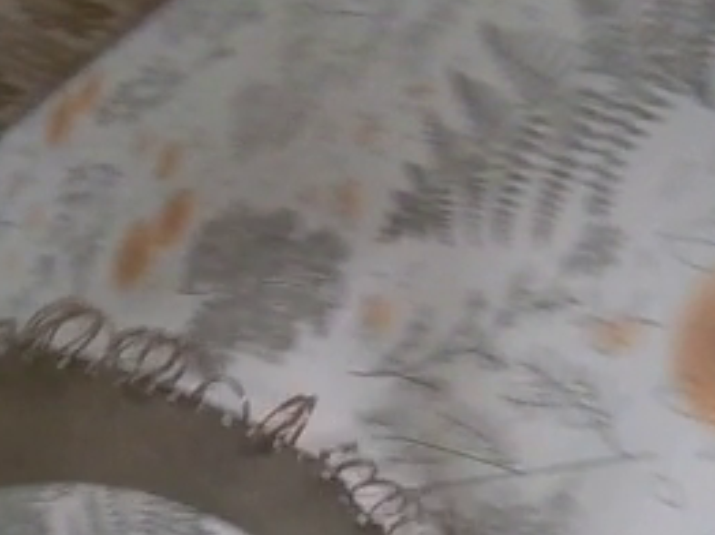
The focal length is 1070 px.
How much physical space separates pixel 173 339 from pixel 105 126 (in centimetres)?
19.7

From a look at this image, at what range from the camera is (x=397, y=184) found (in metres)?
0.421

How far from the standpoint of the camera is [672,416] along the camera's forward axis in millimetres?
299

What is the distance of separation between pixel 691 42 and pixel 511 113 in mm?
70

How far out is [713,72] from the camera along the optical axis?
32.3cm

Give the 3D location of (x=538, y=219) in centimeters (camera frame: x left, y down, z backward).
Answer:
(-5.9, -1.5, -35.9)

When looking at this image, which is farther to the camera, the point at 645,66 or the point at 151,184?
the point at 151,184

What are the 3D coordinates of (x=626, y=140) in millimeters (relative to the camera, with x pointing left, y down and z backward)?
(-83, -38, -341)

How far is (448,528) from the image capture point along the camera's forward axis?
34.7cm

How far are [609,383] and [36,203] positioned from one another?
0.490 m

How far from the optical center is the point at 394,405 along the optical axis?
1.262 ft

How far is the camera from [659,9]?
13.64 inches

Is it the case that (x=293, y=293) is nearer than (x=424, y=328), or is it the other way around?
(x=424, y=328)

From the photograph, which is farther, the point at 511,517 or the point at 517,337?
the point at 517,337

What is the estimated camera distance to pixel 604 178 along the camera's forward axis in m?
0.343

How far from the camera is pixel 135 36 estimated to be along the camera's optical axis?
2.158ft

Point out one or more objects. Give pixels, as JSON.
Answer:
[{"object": "keyring", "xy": [151, 519]}]

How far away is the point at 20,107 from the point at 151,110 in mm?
275
